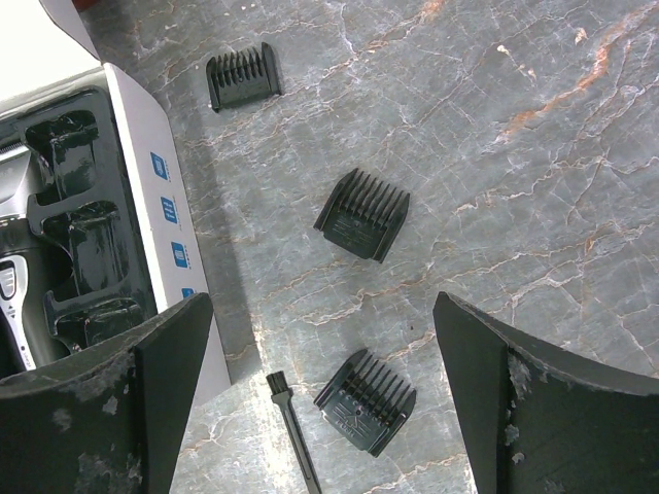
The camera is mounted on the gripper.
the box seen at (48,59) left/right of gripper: left
